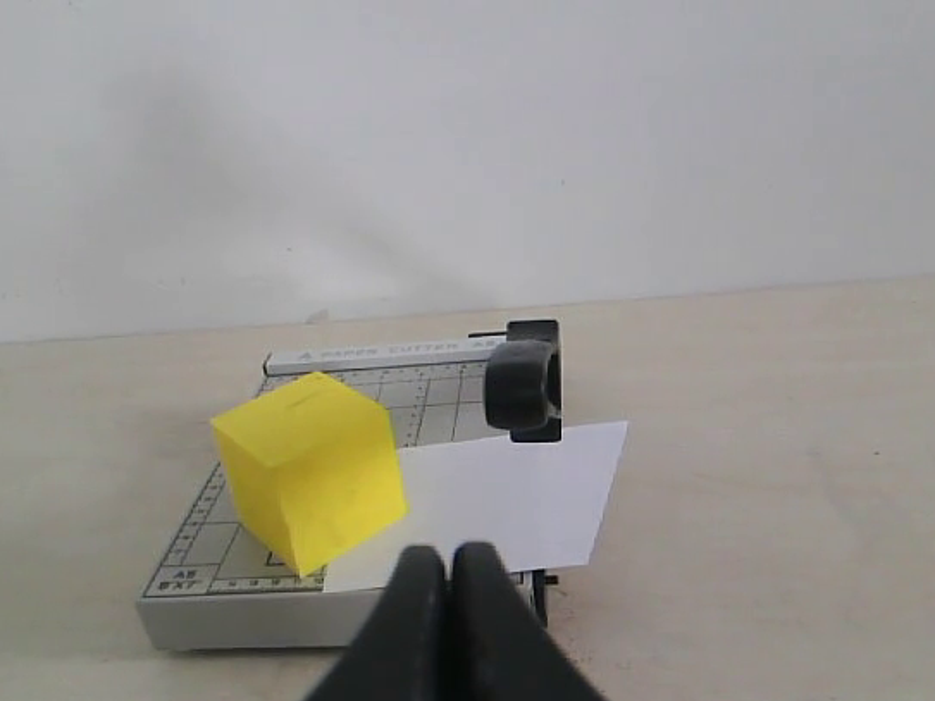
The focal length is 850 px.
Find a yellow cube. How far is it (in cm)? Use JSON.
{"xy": [310, 469], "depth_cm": 36.3}
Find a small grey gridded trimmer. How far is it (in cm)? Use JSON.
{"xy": [214, 552], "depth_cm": 40.8}
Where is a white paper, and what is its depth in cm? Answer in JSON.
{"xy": [513, 491], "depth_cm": 41.6}
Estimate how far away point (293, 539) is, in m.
0.37
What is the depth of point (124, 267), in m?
0.72
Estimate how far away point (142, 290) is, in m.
0.73
